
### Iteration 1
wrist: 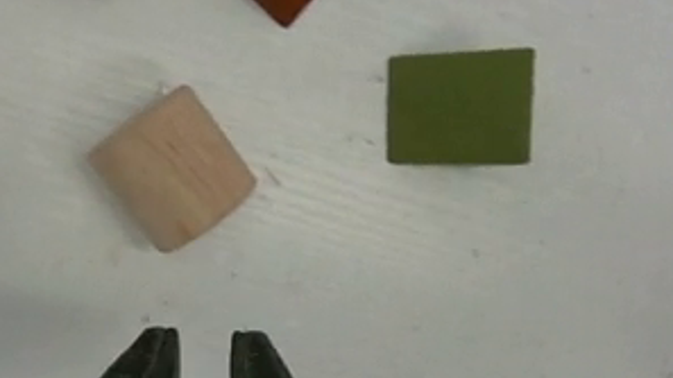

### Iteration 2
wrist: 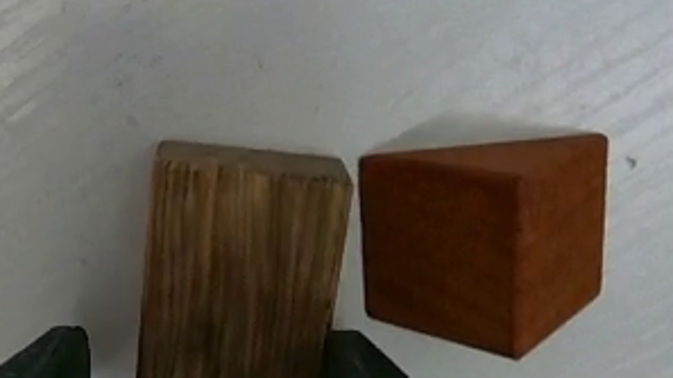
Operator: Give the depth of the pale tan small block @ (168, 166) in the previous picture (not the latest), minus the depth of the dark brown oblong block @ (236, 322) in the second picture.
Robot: 6.4 cm.
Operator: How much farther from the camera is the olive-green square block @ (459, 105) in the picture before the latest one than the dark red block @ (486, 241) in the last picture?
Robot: 9.9 cm.
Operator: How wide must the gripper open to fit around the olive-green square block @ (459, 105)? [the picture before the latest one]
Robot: About 3.8 cm.
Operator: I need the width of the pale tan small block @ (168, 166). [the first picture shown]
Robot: About 3.0 cm.
